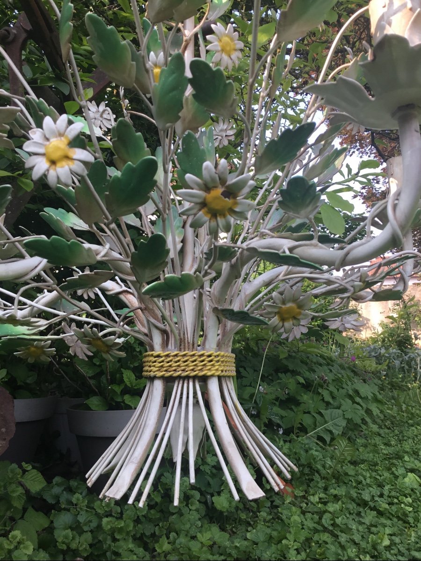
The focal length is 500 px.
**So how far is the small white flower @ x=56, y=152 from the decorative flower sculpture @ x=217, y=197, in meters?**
0.145 meters

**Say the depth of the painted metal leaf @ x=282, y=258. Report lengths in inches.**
17.5 inches

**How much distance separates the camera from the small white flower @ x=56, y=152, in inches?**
17.2 inches

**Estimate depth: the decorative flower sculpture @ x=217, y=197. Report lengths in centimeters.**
43.9 centimeters

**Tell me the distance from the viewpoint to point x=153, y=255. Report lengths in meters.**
0.465 meters

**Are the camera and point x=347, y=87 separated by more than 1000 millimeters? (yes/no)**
No

